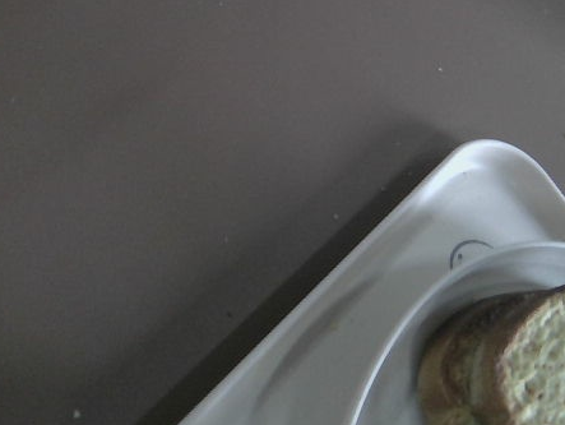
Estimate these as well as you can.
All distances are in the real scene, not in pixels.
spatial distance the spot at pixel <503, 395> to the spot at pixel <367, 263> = 0.067 m
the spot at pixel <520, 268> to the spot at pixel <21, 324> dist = 0.164 m
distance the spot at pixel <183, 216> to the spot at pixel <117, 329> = 0.041 m
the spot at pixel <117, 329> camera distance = 0.181 m
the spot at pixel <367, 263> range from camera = 0.216 m
